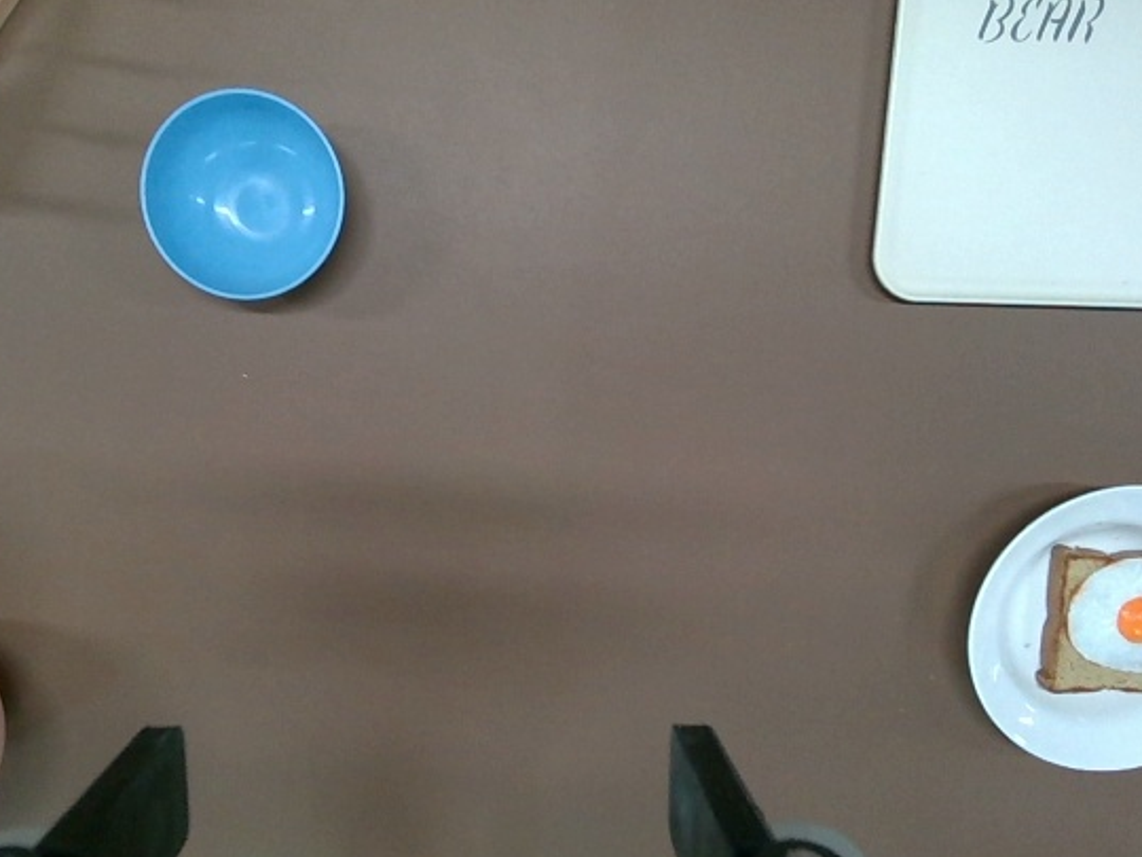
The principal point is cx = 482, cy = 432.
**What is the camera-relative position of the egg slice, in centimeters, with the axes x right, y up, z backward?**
[46.6, -12.7, -59.9]

